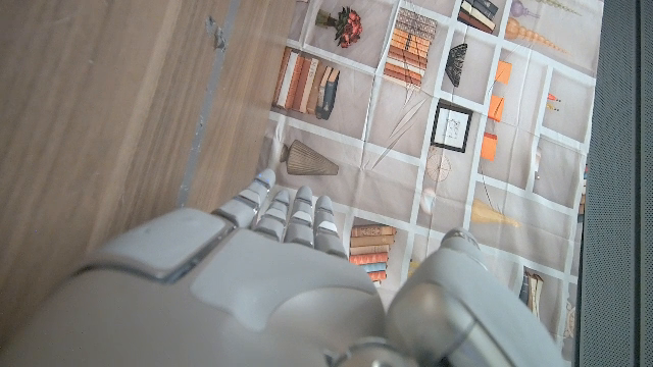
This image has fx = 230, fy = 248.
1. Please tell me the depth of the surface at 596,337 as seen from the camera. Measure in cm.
101.5 centimeters
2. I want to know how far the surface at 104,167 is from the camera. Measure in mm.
134 millimeters
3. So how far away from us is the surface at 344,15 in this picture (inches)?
21.9 inches
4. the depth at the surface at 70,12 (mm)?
102 millimeters
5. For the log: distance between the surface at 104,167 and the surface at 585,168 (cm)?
95.0 centimeters
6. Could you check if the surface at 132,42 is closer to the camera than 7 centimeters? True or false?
False
